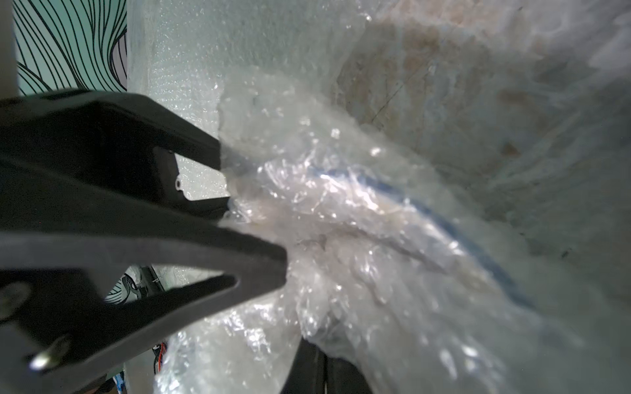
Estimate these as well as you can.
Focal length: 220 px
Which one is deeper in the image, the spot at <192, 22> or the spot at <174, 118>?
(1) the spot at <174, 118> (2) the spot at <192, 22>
(2) the spot at <192, 22>
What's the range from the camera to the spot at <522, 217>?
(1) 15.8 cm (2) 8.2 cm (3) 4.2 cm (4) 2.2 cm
(2) 8.2 cm
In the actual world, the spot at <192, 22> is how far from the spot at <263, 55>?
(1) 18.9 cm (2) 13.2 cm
(2) 13.2 cm
